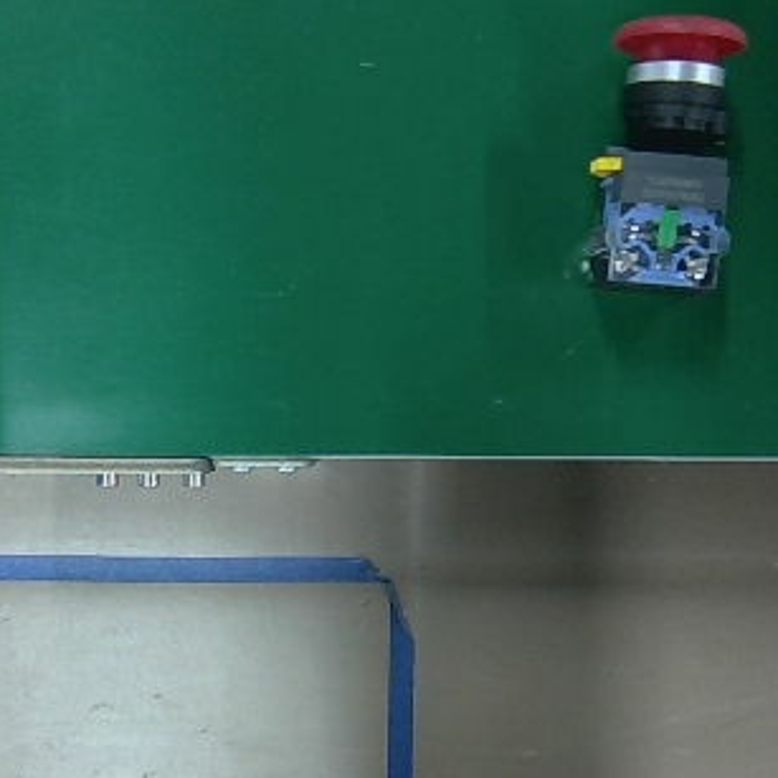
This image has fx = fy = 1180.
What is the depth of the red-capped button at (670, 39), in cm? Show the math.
Actual span ≈ 4.1 cm
Endpoints: (614, 39), (746, 39)
Apparent span = 746 - 614 = 132 px
Depth = focal length * actual span / apparent span = 1180 * 4.1 / 132 = 36.7 cm
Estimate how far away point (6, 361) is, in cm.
38.1
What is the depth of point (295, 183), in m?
0.378
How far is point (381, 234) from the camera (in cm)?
38.0
